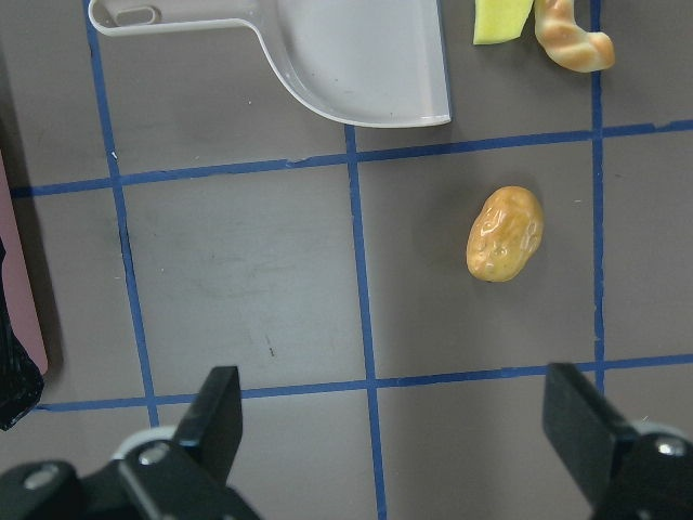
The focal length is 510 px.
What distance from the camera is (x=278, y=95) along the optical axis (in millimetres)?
492

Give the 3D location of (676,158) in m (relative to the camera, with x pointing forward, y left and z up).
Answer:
(0.492, -0.313, 0.097)

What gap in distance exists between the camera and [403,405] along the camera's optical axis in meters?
0.540

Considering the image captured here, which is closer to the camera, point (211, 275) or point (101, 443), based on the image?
point (211, 275)

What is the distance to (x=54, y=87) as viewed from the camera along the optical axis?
0.496 meters

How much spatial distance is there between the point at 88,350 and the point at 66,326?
1.32 inches

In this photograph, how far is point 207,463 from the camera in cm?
10.7

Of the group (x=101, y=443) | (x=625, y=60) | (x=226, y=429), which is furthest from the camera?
(x=101, y=443)

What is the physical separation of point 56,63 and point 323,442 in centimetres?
47.0

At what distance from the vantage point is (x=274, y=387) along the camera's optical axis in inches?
21.29

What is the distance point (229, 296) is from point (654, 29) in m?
0.488

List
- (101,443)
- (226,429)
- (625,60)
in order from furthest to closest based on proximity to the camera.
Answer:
(101,443) → (625,60) → (226,429)

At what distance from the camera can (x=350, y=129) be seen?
49.6 cm

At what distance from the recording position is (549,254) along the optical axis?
51.0cm

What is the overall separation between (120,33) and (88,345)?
0.320 meters

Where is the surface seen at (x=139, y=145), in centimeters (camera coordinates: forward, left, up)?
(50.3, 21.5, 11.2)

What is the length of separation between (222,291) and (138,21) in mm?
258

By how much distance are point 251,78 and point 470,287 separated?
29.9 cm

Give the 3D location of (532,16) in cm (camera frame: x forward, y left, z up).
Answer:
(47.7, -16.7, 22.8)

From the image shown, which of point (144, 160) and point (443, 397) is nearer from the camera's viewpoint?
point (144, 160)

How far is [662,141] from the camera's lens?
490 mm

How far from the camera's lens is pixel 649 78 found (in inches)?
18.95

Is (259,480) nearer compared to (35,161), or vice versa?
(35,161)
